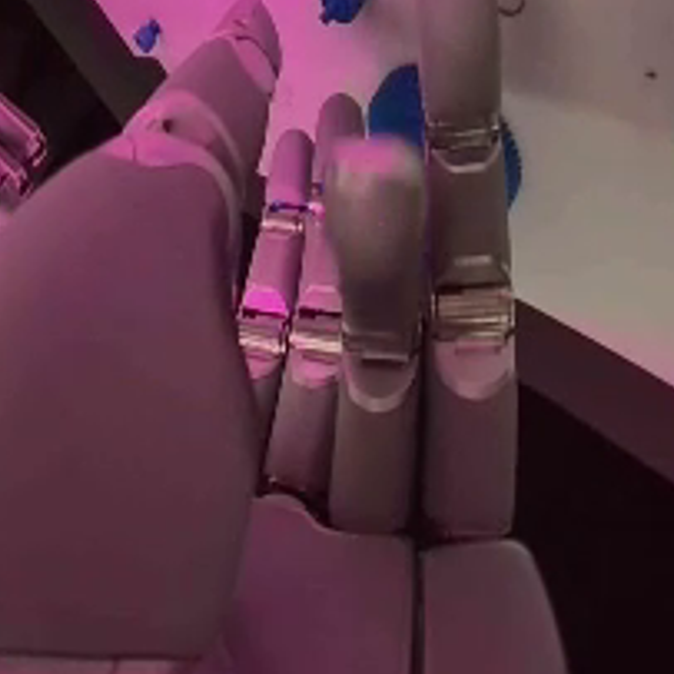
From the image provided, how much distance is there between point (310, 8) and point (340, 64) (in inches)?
0.93

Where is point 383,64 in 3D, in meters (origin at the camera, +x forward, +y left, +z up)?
(0.159, -0.021, 0.080)

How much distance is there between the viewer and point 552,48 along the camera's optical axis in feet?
0.365

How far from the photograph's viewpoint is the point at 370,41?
0.506ft

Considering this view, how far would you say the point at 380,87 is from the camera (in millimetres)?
159

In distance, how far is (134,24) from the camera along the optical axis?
0.239 metres

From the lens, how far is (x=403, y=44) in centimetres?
14.5

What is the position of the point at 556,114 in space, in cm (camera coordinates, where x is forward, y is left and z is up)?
(12.8, -7.0, 4.9)

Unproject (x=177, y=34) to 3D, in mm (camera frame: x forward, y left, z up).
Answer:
(222, 86, 140)

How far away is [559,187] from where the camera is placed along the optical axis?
151 millimetres

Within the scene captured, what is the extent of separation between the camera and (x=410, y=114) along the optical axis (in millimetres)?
147

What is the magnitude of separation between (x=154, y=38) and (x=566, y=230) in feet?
0.751

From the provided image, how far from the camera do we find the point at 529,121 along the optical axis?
0.450 feet

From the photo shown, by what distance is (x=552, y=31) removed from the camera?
107 mm
